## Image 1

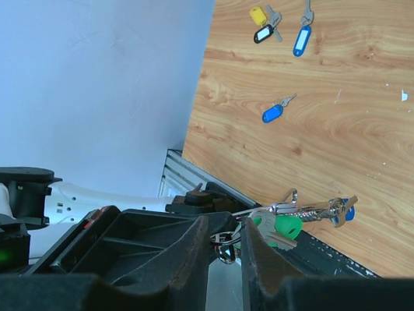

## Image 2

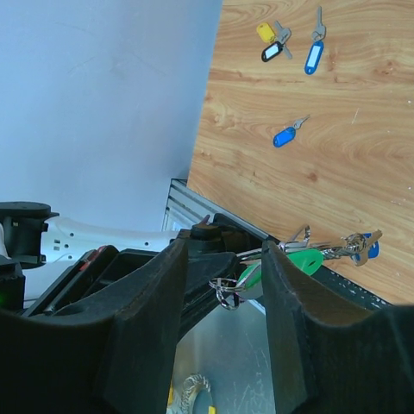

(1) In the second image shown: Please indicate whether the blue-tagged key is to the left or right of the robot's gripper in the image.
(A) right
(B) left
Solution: (A) right
